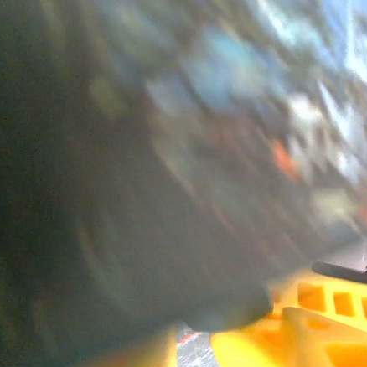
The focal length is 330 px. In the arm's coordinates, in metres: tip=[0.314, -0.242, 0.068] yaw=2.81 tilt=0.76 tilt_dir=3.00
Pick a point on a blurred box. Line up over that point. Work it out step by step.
Blurred box: pixel (212, 126)
Going straight down, the gripper lands at: (139, 260)
Error right in the image ≈ 0.042 m
Error up in the image ≈ 0.048 m
Image right, in the arm's axes = (cos(yaw), sin(yaw)) = (cos(2.81), sin(2.81)) = (-0.946, 0.326)
Image up, in the arm's axes = (-sin(yaw), cos(yaw)) = (-0.326, -0.946)
Move = error right × image right + error up × image up = 0.042 × (-0.946, 0.326) + 0.048 × (-0.326, -0.946) = (-0.055, -0.032) m
New position = tip + move = (0.314, -0.242) + (-0.055, -0.032) = (0.259, -0.274) m
Length of the move = √((-0.055)² + (-0.032)²) = 0.064 m
Lined up already (within 0.02 m)? 0.064 ≥ 0.02, so no
